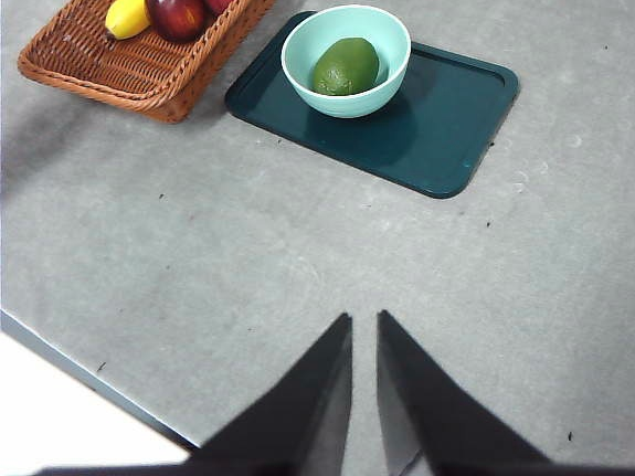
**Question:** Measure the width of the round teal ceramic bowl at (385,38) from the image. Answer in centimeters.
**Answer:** 11.7 cm

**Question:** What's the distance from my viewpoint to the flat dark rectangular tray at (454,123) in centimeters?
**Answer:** 47.3 cm

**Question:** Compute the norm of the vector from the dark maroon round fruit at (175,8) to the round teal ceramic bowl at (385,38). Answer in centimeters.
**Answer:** 22.4 cm

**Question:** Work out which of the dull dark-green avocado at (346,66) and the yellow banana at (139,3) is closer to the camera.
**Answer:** the dull dark-green avocado

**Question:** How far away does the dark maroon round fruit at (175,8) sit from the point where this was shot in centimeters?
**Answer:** 52.0 cm

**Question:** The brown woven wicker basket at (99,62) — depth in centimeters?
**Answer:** 56.2 cm

